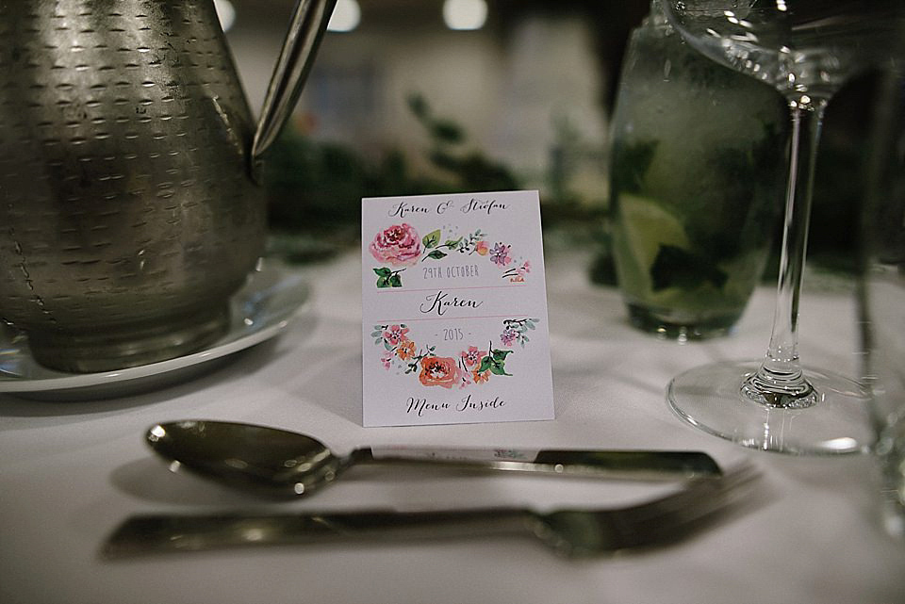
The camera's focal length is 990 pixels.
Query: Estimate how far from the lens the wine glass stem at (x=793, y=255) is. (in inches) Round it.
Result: 14 in
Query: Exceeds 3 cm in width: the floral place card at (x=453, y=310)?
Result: yes
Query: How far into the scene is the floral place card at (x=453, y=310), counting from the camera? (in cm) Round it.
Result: 35 cm
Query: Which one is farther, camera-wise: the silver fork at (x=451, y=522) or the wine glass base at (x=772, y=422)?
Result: the wine glass base
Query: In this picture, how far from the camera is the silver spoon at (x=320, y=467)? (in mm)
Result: 301 mm
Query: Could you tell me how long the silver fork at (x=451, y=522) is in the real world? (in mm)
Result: 177 mm
